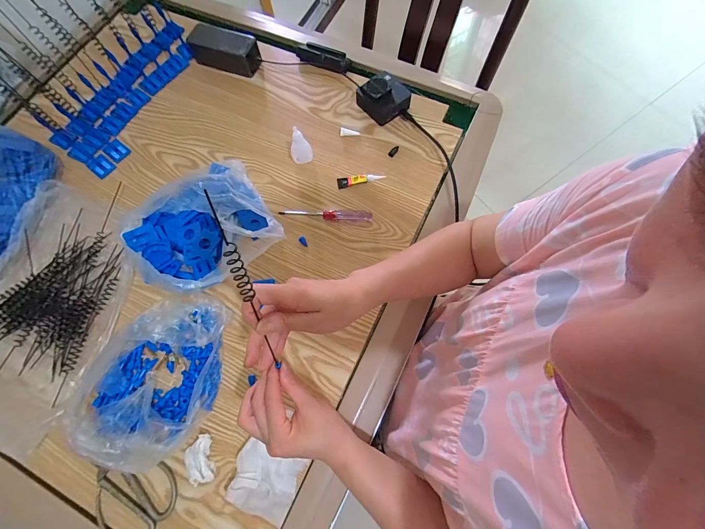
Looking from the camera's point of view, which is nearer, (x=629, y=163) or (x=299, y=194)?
(x=629, y=163)

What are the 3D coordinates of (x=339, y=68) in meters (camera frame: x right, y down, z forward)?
(-0.026, -0.383, 0.638)

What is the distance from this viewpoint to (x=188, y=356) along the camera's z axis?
462 mm

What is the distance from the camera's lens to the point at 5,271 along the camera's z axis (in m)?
0.52

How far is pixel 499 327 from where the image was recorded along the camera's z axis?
0.31 meters

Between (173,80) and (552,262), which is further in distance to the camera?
(173,80)

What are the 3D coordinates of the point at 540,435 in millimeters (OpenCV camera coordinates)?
(134, 122, 233)

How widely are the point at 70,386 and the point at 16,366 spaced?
0.09m

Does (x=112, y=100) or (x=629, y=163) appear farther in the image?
(x=112, y=100)

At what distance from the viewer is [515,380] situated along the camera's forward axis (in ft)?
0.90

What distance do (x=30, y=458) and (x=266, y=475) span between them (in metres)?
0.31

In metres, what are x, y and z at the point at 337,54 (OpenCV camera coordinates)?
(-0.028, -0.409, 0.634)

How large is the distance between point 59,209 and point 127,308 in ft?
0.75

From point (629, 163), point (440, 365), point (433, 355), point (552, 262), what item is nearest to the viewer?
point (629, 163)

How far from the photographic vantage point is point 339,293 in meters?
0.32

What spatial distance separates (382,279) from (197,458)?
0.33 metres

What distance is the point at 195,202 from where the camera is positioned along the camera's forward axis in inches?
20.23

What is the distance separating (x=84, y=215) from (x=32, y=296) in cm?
14.4

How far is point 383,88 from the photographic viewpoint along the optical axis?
0.57m

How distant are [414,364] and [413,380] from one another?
0.080 feet

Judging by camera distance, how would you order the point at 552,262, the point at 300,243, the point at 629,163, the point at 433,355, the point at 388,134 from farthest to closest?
1. the point at 388,134
2. the point at 300,243
3. the point at 433,355
4. the point at 552,262
5. the point at 629,163

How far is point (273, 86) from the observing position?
641mm

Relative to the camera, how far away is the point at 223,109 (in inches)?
24.48
